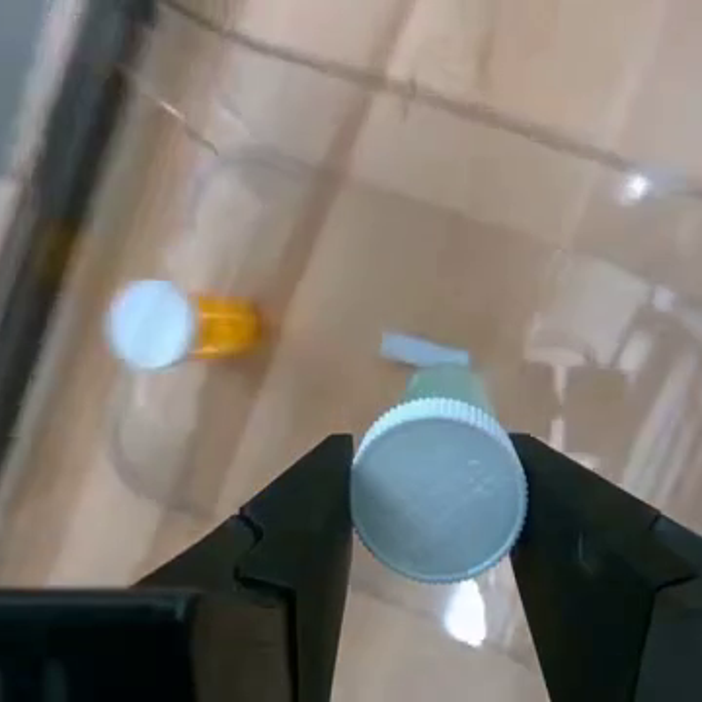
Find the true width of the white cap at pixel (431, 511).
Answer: ~24 mm
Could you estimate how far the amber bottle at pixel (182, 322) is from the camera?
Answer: ~180 mm
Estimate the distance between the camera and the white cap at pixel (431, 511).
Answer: ~87 mm
